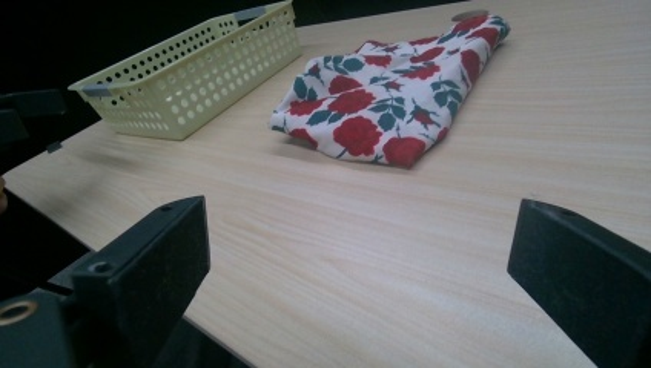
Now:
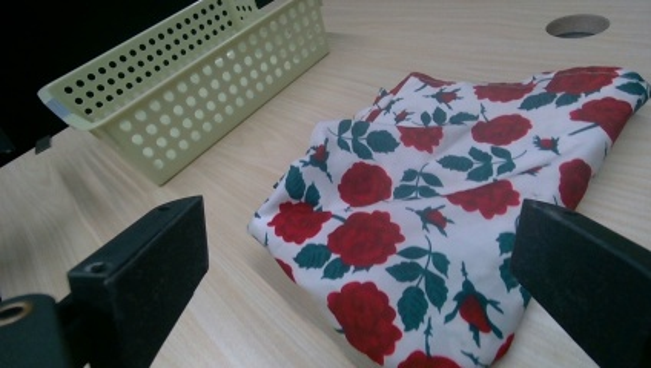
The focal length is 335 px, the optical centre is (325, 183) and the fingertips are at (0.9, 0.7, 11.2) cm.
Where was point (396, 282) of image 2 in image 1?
[375, 113]
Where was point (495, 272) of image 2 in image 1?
[431, 99]
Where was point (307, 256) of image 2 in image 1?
[316, 118]
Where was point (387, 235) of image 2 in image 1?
[365, 97]
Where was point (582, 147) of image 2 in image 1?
[472, 45]
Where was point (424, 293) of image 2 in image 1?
[392, 114]
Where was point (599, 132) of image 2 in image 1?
[481, 39]
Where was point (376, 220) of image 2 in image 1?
[357, 93]
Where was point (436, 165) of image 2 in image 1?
[389, 73]
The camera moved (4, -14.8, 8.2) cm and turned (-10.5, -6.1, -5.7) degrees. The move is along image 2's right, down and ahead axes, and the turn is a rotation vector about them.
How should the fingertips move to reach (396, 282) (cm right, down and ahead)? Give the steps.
In image 1: (375, 113)
Lens distortion: small
With the camera's turn undone = (375, 113) rotated by (10.5, 6.1, 5.7) degrees = (427, 51)
Disparity in y = 51 - 282 = -231 px
Pixels from centre = 51 - 183 = -132 px
Depth = (focal length · move down - pixels from centre · move ahead) / disparity = (335 · (-14.8) - (-132) · 8.2) / (-231) = (-4958 - (-1082.4)) / (-231) = -3875.6 / (-231) = 16.8 cm
Right of the camera = (x - centre x) · depth / focal length = (396 - 325) · 16.8 / 335 = 3.6 cm
Down from the camera = (y - centre y) · depth / focal length = (282 - 183) · 16.8 / 335 = 5.0 cm
Offset = (right, down, depth) - fingertips = (3.6, 5.0, 16.8) - (0.9, 0.7, 11.2) = (2.7, 4.3, 5.6) cm
Would the fingertips close on that exact spot? no
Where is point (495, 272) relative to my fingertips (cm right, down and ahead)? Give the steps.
In image 1: (431, 99)
Lens distortion: small
With the camera's turn undone = (431, 99) rotated by (10.5, 6.1, 5.7) degrees = (492, 39)
Disparity in y = 39 - 272 = -233 px
Pixels from centre = 39 - 183 = -144 px
Depth = (focal length · move down - pixels from centre · move ahead) / disparity = (335 · (-14.8) - (-144) · 8.2) / (-233) = (-4958 - (-1180.8)) / (-233) = -3777.2 / (-233) = 16.2 cm
Right of the camera = (x - centre x) · depth / focal length = (495 - 325) · 16.2 / 335 = 8.2 cm
Down from the camera = (y - centre y) · depth / focal length = (272 - 183) · 16.2 / 335 = 4.3 cm
Offset = (right, down, depth) - fingertips = (8.2, 4.3, 16.2) - (0.9, 0.7, 11.2) = (7.3, 3.6, 5.0) cm
Would the fingertips close on that exact spot? no
